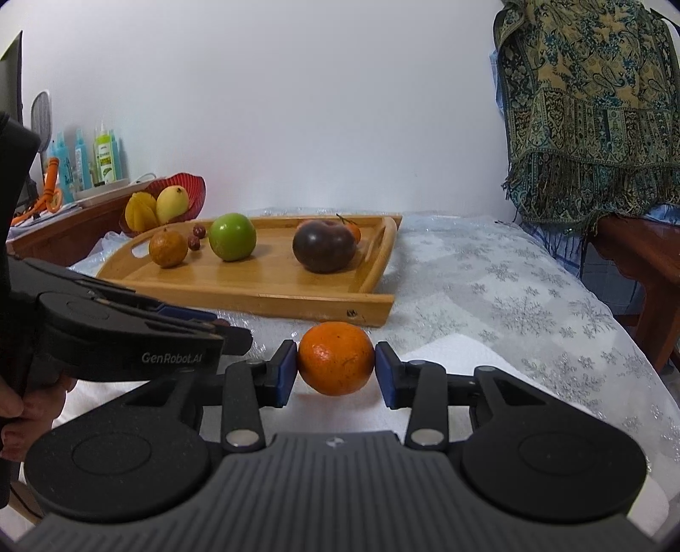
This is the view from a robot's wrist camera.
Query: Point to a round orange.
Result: (336,358)
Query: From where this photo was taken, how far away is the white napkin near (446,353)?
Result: 201mm from the camera.
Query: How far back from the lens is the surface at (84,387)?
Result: The surface at (84,387) sits about 169mm away.
